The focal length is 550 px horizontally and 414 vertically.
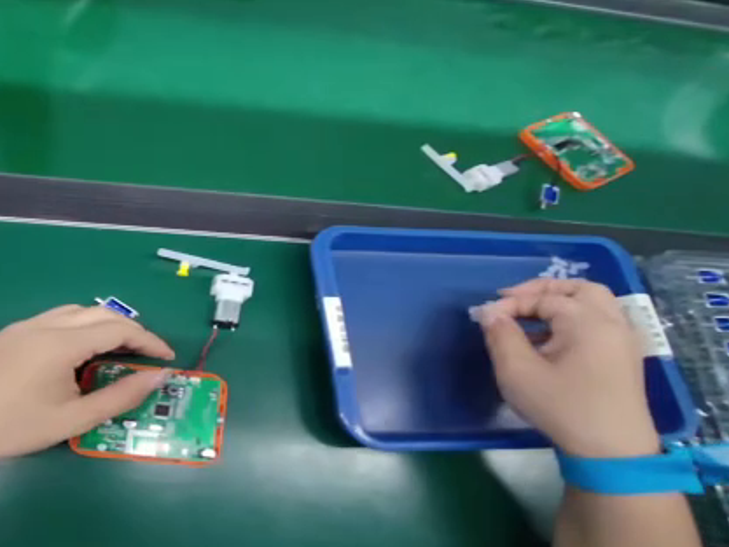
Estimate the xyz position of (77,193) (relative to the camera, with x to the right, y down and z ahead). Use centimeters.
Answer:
(-15.3, -6.2, 27.6)

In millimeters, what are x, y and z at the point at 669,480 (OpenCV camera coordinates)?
(122, 120, 300)

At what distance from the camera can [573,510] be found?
1.019 ft

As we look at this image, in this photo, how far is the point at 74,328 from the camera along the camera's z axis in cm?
21.4

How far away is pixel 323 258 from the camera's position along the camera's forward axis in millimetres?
333

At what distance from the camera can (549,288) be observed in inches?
14.53

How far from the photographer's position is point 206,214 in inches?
12.59

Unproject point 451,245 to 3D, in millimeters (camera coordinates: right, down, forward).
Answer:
(48, -23, 394)

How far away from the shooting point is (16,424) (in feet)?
0.613

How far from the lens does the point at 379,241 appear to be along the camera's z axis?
1.208ft

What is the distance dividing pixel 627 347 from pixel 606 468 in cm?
7.4

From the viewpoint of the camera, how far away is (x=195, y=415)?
0.268 metres

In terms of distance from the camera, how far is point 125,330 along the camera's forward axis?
233 mm
